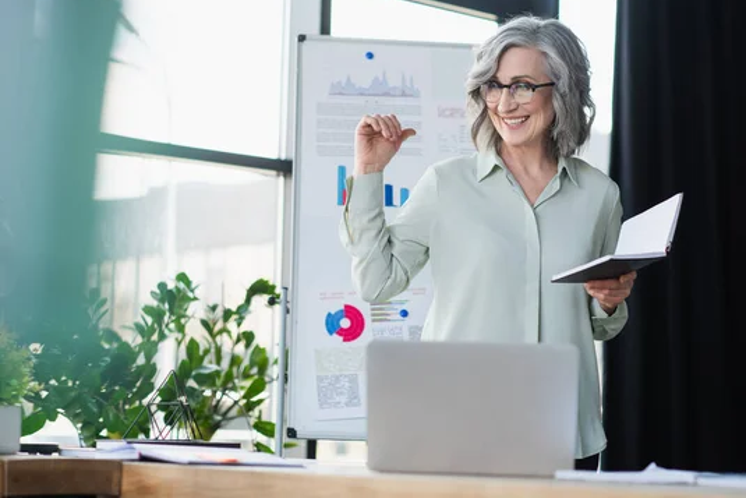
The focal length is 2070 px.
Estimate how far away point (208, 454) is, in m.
3.146
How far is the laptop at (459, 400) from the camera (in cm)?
289.3
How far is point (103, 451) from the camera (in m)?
3.208
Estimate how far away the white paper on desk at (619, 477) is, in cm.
276.3
